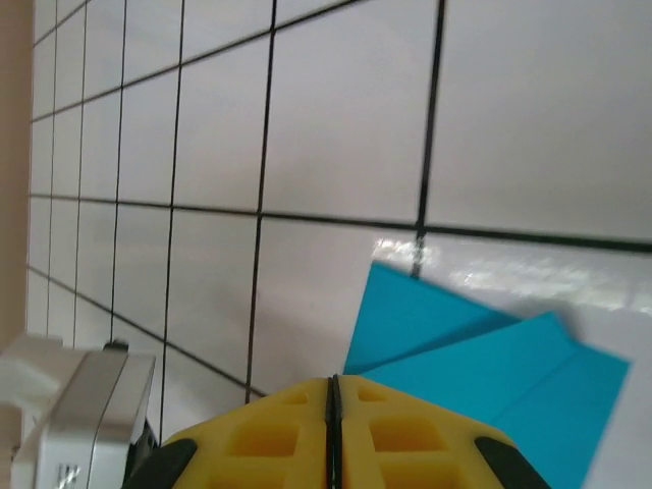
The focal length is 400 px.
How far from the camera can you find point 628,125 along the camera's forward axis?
0.115 metres

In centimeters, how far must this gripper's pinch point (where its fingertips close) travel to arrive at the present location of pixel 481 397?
7.6

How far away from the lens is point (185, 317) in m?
0.278

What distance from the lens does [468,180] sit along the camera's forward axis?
5.76 inches

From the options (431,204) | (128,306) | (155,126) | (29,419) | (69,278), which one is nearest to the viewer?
(431,204)

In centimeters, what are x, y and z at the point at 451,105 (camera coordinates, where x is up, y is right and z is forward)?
(5.4, 4.7, 15.0)

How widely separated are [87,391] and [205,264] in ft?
0.464

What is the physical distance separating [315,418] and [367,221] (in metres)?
0.116

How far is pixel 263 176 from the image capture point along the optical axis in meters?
0.222

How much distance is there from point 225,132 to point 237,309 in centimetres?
10.7

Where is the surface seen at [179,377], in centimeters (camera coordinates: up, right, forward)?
(-9.1, -10.3, 28.4)

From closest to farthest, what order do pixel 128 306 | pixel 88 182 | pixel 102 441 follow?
pixel 102 441, pixel 128 306, pixel 88 182

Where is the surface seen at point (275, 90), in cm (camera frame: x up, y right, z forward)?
(8.5, -2.7, 21.5)

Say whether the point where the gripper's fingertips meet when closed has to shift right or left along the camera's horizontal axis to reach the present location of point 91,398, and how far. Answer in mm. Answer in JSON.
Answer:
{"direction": "left", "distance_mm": 74}

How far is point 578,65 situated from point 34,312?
2.137 ft

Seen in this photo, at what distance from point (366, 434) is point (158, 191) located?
28.3 centimetres

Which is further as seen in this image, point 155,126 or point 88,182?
point 88,182

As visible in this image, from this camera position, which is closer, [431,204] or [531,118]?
[531,118]

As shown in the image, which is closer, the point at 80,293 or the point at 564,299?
the point at 564,299

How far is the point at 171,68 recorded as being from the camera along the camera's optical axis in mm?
291

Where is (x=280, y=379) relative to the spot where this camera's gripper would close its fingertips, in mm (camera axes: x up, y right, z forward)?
(-35, -26, 121)

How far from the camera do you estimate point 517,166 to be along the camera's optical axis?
0.135 metres

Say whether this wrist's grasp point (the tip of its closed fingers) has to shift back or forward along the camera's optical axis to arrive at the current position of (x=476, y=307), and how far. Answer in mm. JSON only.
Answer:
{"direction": "forward", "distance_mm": 51}

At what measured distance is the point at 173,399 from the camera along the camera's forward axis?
28.9 centimetres

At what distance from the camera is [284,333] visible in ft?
0.693

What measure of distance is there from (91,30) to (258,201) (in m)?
0.324

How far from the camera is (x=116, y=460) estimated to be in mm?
119
